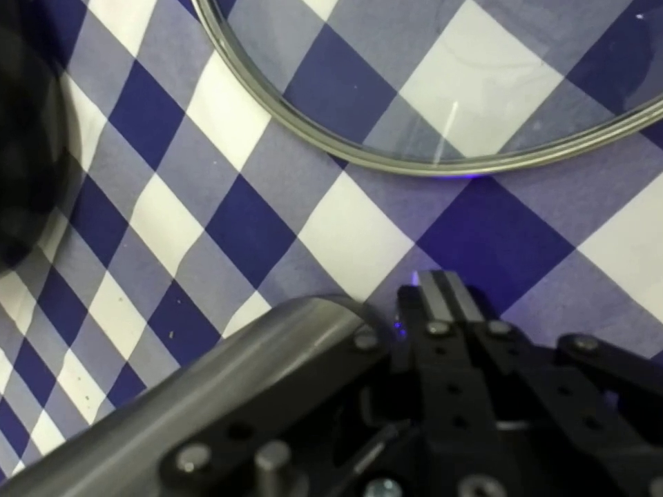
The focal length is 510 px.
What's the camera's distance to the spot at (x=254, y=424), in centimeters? 9.2 cm
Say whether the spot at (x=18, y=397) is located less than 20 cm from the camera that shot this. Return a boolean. false
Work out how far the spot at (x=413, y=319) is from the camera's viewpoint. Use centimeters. 14.3 cm
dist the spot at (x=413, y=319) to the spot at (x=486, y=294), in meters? 0.075 m
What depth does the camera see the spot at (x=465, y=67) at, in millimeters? 191 mm
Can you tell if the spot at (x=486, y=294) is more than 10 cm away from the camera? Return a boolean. true
